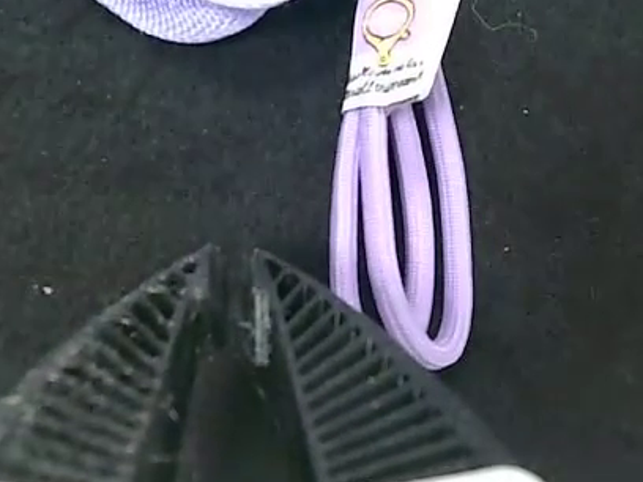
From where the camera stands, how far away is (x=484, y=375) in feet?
0.536

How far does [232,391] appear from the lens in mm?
141

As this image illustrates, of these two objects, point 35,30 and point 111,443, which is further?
point 35,30

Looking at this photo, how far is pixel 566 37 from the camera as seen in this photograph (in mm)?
175

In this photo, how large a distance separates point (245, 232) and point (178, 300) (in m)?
0.037

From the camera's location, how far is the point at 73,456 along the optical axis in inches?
3.46

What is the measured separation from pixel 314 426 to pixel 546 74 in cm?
11.4

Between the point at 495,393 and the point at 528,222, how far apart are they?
39 mm

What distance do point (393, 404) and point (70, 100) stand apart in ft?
0.310

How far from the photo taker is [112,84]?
150 mm

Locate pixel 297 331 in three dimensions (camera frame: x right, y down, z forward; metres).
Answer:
(-0.004, 0.014, 0.115)

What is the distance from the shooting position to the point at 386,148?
157 mm

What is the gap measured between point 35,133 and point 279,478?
8.5 centimetres

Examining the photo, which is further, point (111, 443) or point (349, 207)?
point (349, 207)

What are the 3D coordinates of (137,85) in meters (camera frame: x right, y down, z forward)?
(-0.040, -0.034, 0.151)

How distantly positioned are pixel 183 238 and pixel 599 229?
9.7 centimetres

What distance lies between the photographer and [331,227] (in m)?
0.154

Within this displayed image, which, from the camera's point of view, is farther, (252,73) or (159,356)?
(252,73)

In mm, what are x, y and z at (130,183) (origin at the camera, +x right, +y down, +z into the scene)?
(-40, -12, 148)

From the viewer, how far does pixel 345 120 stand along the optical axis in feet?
0.515

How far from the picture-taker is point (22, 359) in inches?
5.53
